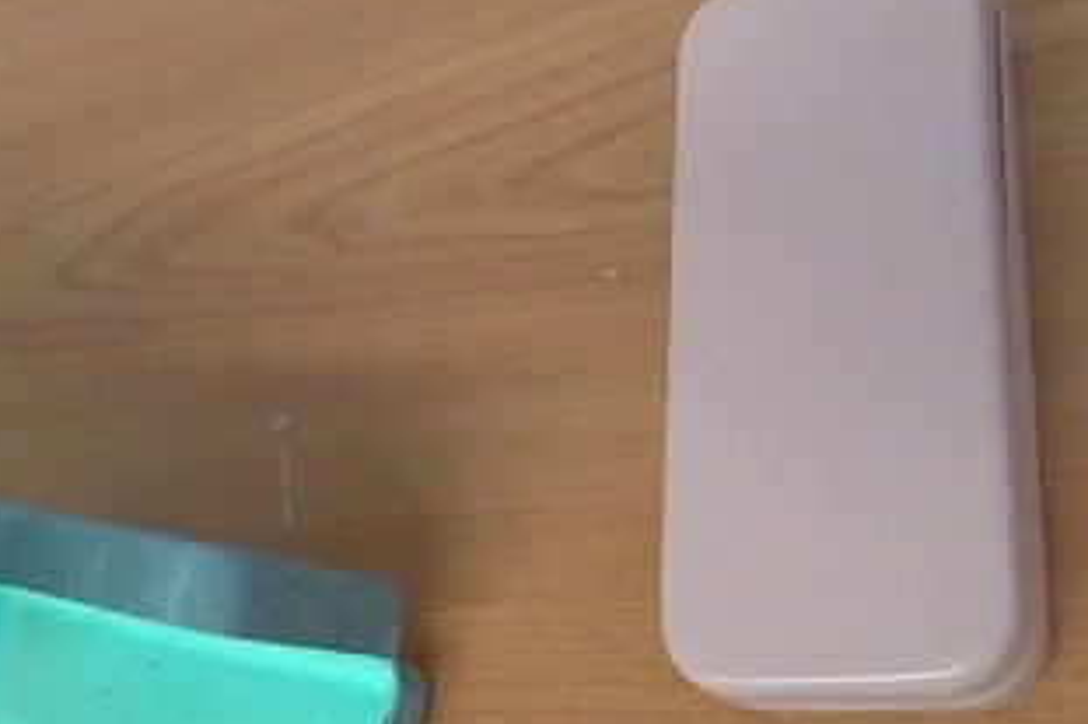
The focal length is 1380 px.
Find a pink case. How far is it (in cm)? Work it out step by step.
Location: (851, 505)
Endpoints: (672, 337), (1025, 315)
Size in the image = √((1025 - 672)² + (337 - 315)²) = 354 px
True size ≈ 7.0 cm
Distance from the camera = focal length × true size / size in the image = 1380 × 7.0 / 354 = 27.3 cm
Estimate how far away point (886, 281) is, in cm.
27.0
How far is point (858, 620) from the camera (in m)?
0.250
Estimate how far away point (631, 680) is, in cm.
30.3
